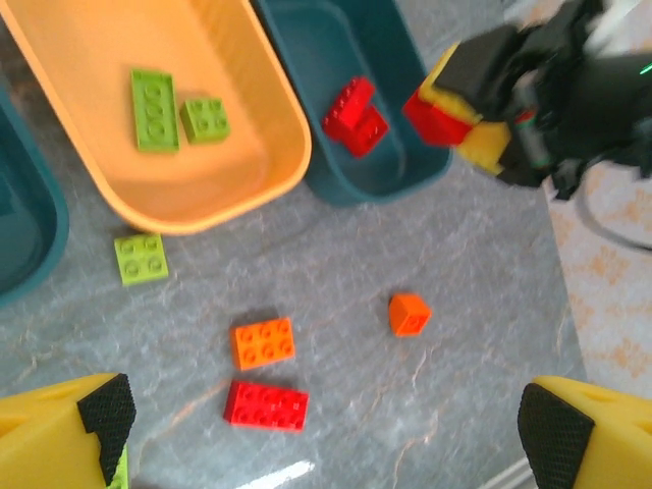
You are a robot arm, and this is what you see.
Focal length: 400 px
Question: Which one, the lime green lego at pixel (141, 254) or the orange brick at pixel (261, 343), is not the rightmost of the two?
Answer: the lime green lego

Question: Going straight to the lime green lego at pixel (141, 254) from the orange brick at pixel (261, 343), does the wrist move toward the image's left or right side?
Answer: left

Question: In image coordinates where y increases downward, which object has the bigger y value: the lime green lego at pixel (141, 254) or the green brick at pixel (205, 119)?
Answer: the lime green lego

